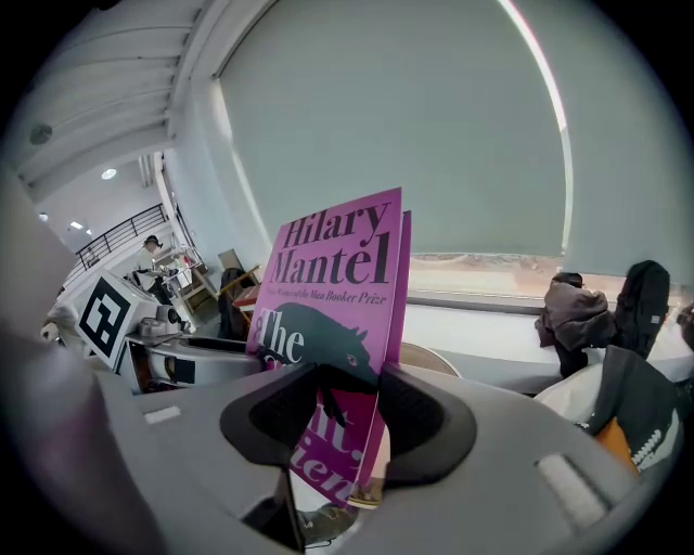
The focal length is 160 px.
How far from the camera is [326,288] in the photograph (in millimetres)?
120

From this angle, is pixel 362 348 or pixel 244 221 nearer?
pixel 362 348

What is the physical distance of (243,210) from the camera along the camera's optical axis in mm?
1091

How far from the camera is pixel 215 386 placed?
5.7 centimetres

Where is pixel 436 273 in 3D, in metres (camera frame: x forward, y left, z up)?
(0.904, -0.529, 0.042)

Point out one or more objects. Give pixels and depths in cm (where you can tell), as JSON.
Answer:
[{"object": "window ledge", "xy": [478, 323]}, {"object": "upright pink book", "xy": [331, 286], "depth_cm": 11.9}]

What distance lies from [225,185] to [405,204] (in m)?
1.26

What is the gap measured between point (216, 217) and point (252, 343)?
161.4cm

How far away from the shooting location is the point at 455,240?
569 mm

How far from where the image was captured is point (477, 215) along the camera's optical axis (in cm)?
47.8

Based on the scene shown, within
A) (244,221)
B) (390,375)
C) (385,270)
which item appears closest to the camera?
(390,375)

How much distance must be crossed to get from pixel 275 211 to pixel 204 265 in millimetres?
2313

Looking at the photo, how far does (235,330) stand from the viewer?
3.747 ft

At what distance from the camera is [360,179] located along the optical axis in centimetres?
64.5

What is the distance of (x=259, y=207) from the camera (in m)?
1.10

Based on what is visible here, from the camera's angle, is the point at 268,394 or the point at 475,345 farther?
the point at 475,345

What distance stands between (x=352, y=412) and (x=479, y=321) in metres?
0.88

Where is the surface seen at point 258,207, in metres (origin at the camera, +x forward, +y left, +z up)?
(1.103, 0.676, 0.559)
